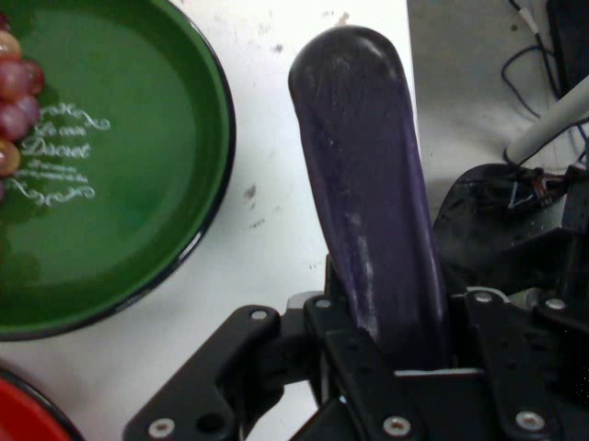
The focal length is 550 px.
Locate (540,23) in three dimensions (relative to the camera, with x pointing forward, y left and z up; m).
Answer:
(1.037, -0.453, 0.364)

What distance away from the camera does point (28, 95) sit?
0.313 m

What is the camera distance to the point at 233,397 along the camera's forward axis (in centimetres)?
12.5

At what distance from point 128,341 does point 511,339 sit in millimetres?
238

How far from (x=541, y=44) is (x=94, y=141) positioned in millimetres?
942

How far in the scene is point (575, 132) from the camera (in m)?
0.994

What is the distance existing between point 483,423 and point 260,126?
267 millimetres

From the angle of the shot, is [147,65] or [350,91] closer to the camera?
[350,91]

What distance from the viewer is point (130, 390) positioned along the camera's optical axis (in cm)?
30.5

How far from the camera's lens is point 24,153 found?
0.319 metres

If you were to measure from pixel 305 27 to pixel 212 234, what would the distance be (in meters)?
0.148

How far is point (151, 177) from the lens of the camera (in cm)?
32.6

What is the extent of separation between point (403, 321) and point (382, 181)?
0.041 metres

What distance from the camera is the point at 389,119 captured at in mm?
164

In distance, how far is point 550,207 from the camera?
2.442 feet

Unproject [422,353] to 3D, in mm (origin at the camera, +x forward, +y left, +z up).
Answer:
(154, -35, -37)

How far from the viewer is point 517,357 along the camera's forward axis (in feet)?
0.378

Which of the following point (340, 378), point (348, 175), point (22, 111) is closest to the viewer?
point (340, 378)

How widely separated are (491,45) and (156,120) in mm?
857

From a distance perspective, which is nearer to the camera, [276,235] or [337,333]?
[337,333]

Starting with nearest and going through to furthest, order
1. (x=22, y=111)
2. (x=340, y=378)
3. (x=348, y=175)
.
(x=340, y=378)
(x=348, y=175)
(x=22, y=111)

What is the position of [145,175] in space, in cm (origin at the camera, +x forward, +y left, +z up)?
(32.6, 8.7, 2.6)
